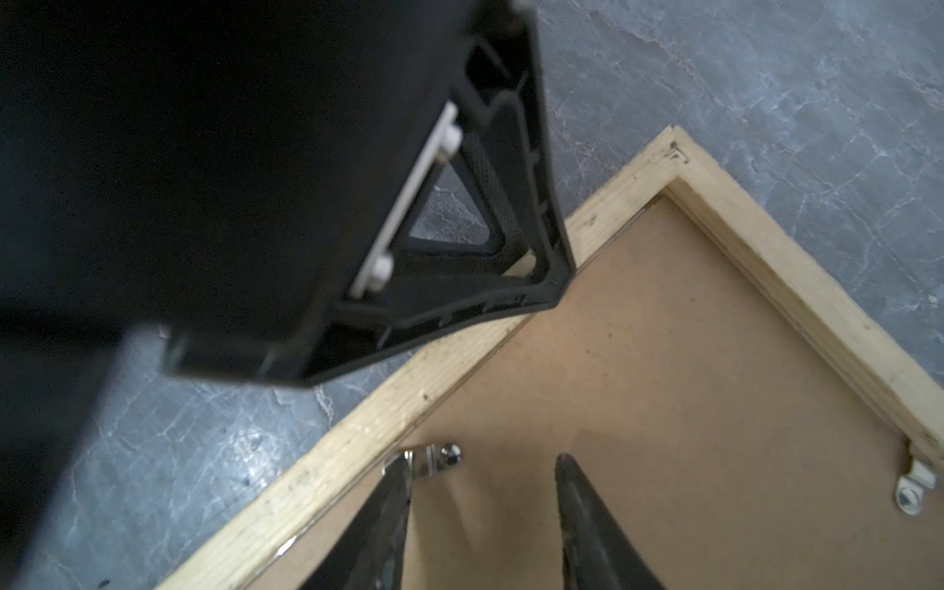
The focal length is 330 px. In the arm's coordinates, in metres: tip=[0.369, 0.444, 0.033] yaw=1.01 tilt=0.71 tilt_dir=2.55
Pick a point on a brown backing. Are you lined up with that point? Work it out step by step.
Brown backing: pixel (742, 463)
Going straight down, the gripper lands at: (478, 461)
Offset right in the picture: about 0.087 m
Offset up in the picture: about -0.003 m
Picture right, in the arm's axes = (cos(yaw), sin(yaw)) = (cos(1.01), sin(1.01)) = (0.532, 0.847)
Picture up, in the arm's axes = (-sin(yaw), cos(yaw)) = (-0.847, 0.532)
Move = offset right * picture right + offset up * picture up = 0.087 * (0.532, 0.847) + (-0.003) * (-0.847, 0.532) = (0.049, 0.072) m
Goal = tip + move = (0.369, 0.444) + (0.049, 0.072) = (0.418, 0.516) m
Distance to move = sqrt(0.049^2 + 0.072^2) = 0.087 m
Lined up (within 0.02 m)? 0.087 >= 0.02, so no
